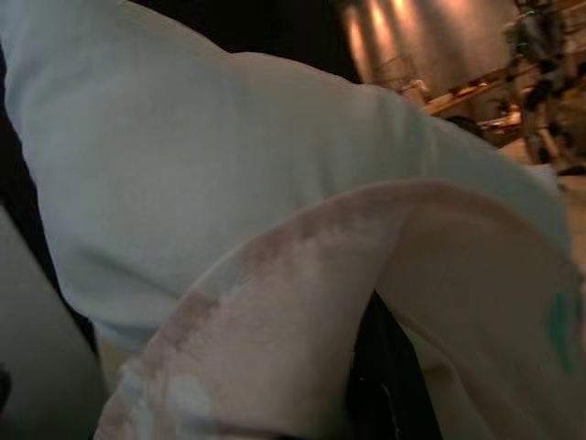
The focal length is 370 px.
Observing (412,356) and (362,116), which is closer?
(412,356)

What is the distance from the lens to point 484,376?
103 mm

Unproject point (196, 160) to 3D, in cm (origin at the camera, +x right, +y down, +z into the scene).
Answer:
(-2.5, -1.4, 9.8)

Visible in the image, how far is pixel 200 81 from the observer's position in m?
0.11

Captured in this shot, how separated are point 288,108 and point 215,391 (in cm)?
7.8

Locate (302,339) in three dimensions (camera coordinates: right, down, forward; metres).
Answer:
(0.002, 0.024, 0.071)

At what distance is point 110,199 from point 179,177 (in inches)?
0.81

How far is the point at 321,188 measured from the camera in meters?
0.10

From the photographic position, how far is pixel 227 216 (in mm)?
90

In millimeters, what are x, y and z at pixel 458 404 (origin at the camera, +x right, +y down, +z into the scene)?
(40, 46, 89)

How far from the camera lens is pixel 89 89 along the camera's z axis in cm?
11.4

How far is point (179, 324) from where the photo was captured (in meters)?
0.08

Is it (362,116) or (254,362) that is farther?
(362,116)

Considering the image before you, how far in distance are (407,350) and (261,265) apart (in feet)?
0.11

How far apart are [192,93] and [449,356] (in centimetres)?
10.3

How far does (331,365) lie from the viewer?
7.1cm

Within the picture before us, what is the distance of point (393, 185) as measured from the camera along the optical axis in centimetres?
9.0

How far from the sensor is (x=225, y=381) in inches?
2.80

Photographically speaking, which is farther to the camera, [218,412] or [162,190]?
[162,190]

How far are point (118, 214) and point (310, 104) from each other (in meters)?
0.06

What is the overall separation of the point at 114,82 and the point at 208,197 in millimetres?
53
